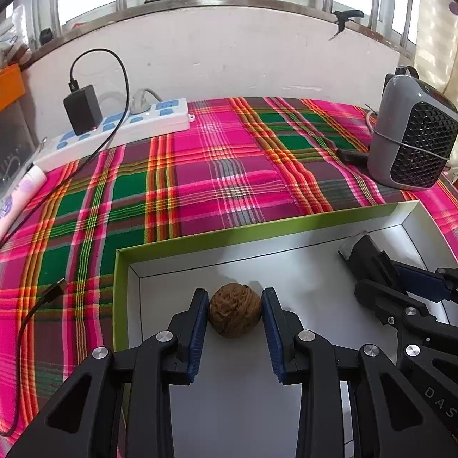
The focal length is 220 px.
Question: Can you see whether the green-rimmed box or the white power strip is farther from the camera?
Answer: the white power strip

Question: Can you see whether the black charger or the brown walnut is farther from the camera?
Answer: the black charger

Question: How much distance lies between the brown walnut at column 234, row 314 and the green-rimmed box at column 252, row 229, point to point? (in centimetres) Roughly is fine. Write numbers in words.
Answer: five centimetres

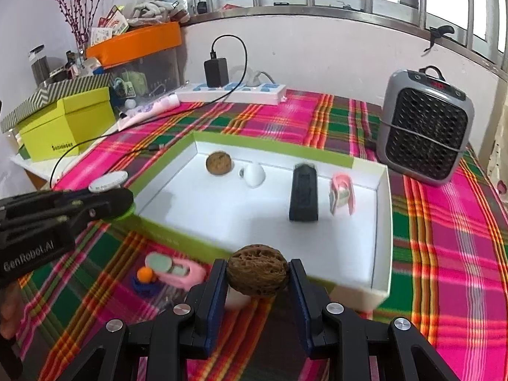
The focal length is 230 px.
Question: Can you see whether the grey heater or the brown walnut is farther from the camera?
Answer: the grey heater

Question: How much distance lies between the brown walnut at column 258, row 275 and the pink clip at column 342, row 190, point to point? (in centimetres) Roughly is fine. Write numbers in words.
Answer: fifteen centimetres

